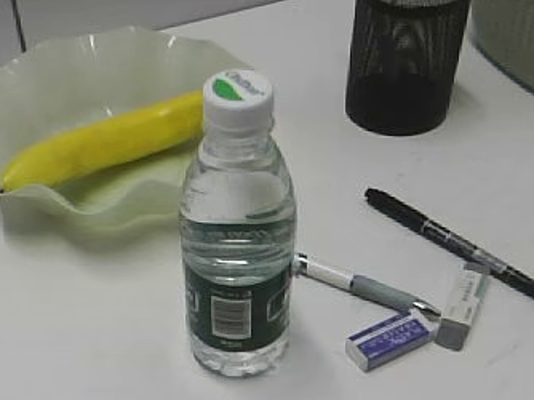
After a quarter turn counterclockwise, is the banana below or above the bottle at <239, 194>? below
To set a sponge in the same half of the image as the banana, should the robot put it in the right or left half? left
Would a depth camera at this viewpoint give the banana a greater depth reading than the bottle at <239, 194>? yes
